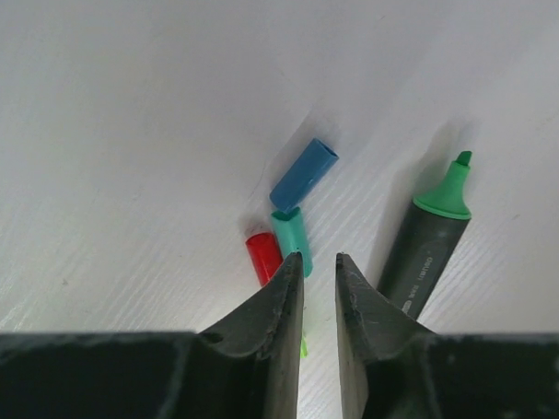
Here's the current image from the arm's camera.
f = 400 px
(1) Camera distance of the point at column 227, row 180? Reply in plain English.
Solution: From the viewpoint of this photo, the point at column 227, row 180 is 161 mm away.
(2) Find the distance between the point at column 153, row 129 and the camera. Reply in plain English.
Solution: The distance between the lens and the point at column 153, row 129 is 151 mm.
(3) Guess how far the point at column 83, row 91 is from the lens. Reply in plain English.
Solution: In this image, the depth of the point at column 83, row 91 is roughly 144 mm.
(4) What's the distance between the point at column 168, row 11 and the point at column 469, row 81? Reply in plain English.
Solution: Between the point at column 168, row 11 and the point at column 469, row 81, the distance is 112 mm.
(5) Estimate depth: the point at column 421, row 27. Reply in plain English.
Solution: From where the picture was taken, the point at column 421, row 27 is about 139 mm away.
